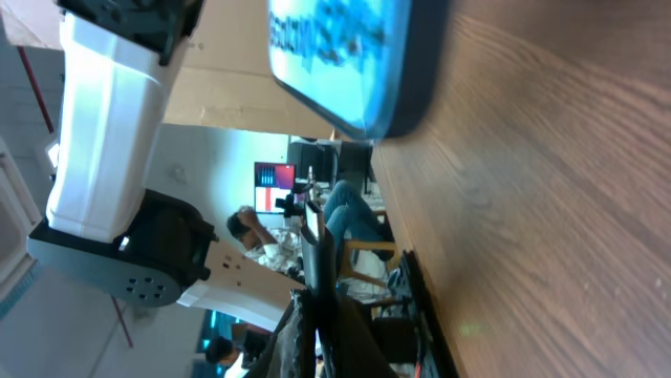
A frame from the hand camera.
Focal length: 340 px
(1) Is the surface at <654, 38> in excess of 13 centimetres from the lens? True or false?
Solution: true
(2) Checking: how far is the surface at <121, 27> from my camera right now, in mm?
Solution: 181 millimetres, roughly.
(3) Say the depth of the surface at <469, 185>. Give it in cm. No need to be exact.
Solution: Roughly 42 centimetres from the viewpoint.
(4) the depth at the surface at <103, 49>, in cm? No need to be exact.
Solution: The surface at <103, 49> sits about 19 centimetres away.
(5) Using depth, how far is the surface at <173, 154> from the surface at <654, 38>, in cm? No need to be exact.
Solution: 376 centimetres
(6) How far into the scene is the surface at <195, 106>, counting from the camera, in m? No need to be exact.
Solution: It's roughly 0.80 metres from the lens.
